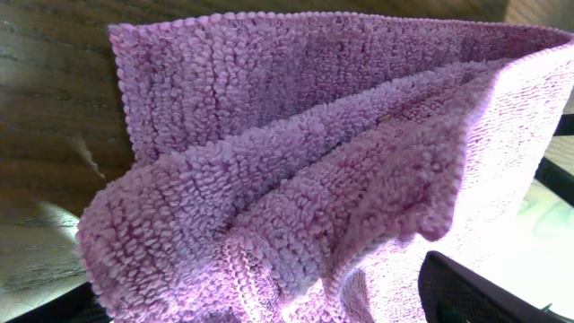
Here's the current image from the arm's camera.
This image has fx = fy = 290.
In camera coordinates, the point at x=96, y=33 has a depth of 6.5 centimeters.
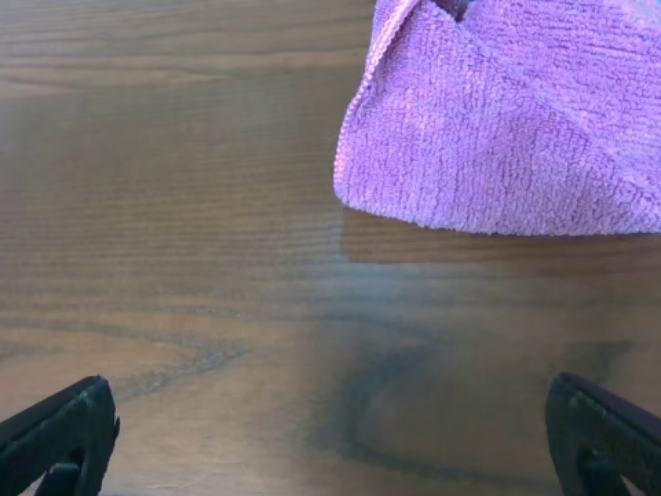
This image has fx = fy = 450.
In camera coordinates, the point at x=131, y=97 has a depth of 28.7 centimeters.
